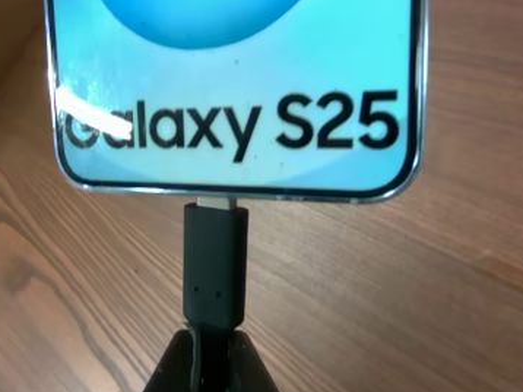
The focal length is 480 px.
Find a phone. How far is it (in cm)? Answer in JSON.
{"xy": [238, 24], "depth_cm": 7.5}
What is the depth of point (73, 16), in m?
0.08
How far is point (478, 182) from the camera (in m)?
0.35
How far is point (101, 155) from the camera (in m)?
0.09
